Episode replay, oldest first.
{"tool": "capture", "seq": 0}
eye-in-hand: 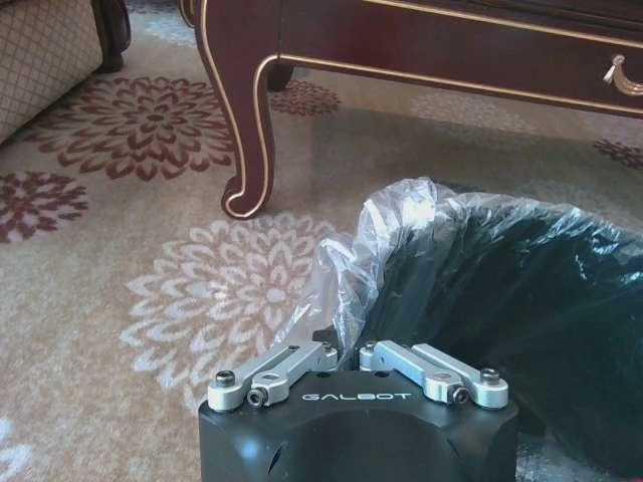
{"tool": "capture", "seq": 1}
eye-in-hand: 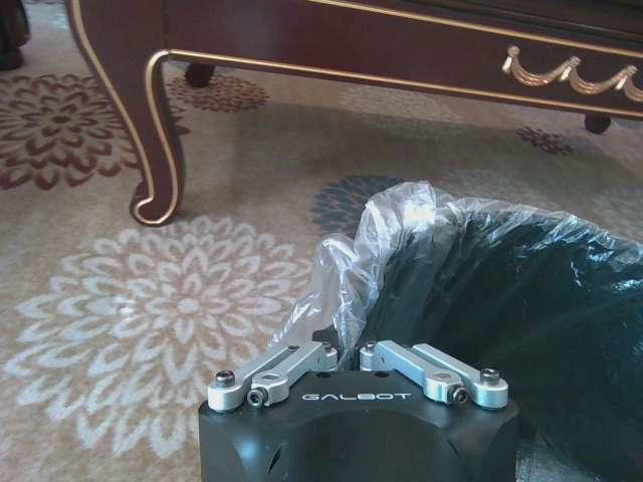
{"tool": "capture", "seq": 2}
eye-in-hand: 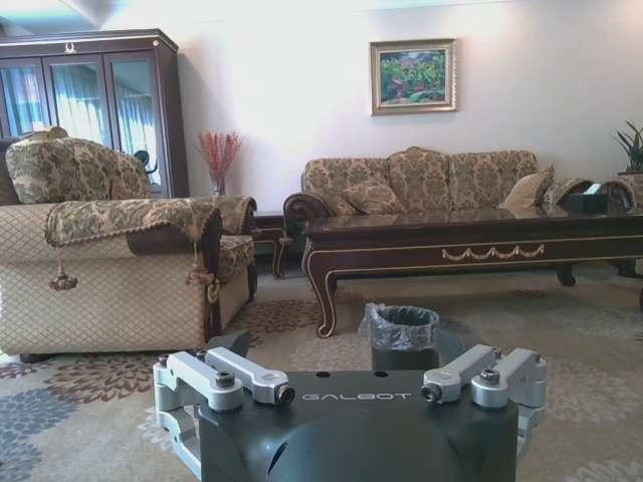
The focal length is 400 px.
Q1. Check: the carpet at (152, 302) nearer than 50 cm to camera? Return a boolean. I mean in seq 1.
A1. false

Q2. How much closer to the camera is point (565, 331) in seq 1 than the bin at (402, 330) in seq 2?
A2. 92.9 cm

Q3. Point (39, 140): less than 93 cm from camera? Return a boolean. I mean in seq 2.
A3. false

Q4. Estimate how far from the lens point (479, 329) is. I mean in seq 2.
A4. 186.7 cm

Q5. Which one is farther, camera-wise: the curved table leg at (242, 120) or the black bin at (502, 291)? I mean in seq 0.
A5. the curved table leg

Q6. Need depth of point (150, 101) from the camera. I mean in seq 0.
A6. 111.2 cm

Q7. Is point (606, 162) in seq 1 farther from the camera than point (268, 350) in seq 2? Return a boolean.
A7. false

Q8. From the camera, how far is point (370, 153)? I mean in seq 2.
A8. 380.9 cm

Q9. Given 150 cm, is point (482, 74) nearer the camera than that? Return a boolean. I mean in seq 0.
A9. true

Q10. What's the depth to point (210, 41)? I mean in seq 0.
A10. 57.5 cm

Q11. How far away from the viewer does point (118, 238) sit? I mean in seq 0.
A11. 69.8 cm

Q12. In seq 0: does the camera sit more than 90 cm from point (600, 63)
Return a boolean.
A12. false

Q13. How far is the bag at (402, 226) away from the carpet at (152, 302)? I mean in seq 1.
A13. 50.7 cm

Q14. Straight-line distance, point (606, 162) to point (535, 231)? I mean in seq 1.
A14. 144.9 cm

